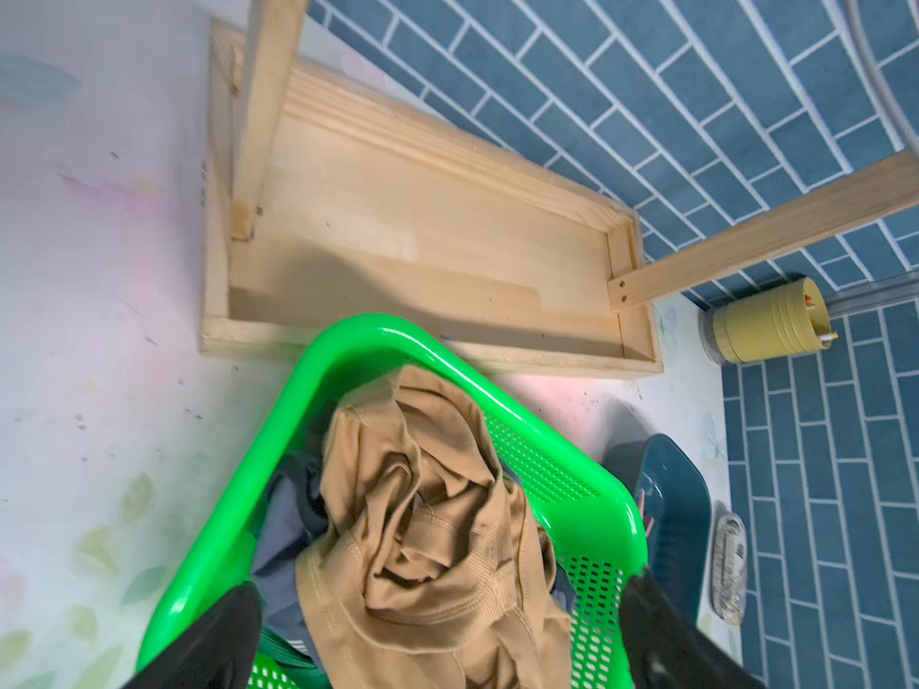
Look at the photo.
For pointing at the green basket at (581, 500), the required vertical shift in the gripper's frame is down.
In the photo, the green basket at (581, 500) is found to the right of the gripper.
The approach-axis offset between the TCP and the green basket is 23.2 cm.
